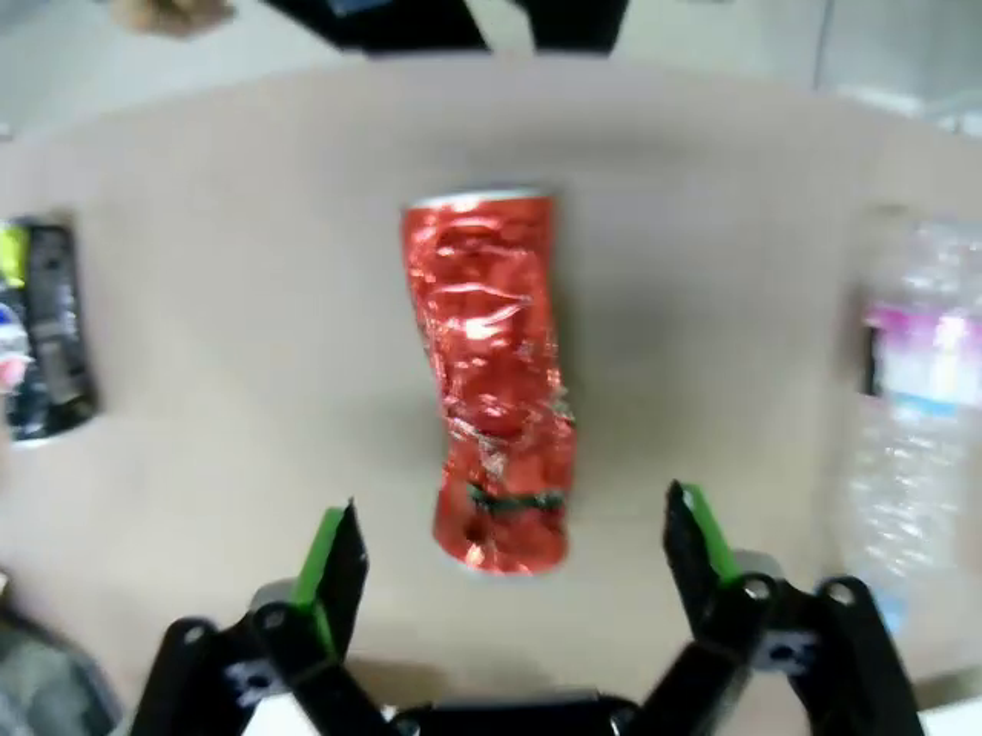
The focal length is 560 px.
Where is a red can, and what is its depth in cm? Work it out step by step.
Position in the image: (491, 407)
Edges: (474, 193), (512, 573)
Apparent size = sqrt((512 - 474)^2 + (573 - 193)^2) = 382 px
True size: about 11.0 cm
Distance from the camera = focal length * true size / apparent size = 560 * 11.0 / 382 = 16.1 cm
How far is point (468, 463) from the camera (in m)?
0.160
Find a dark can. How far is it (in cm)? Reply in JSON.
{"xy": [39, 330], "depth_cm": 19.3}
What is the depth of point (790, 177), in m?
0.172
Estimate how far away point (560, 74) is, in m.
0.176
